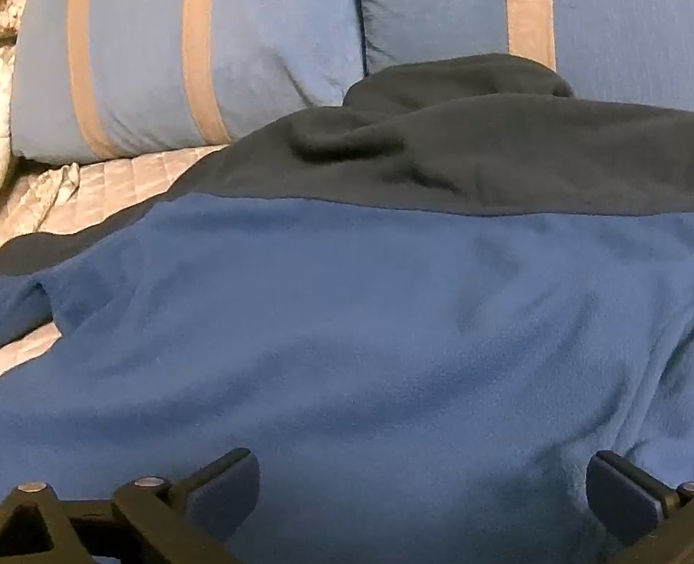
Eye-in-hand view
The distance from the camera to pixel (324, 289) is 33.5 centimetres.
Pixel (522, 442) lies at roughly 20.3 centimetres from the camera.
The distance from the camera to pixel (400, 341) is 26.5 centimetres.
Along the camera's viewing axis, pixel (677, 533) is 6.3 centimetres out.
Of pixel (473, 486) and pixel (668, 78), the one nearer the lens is pixel (473, 486).
